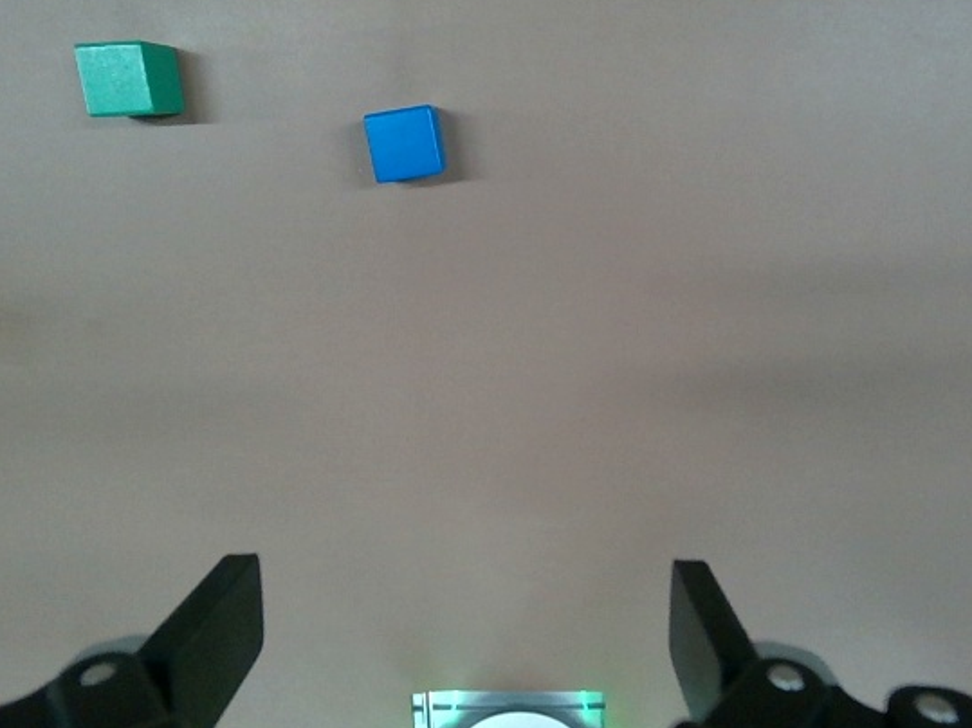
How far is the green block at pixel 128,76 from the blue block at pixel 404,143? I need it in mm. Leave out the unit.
200
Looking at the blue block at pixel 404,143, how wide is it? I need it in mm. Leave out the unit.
53
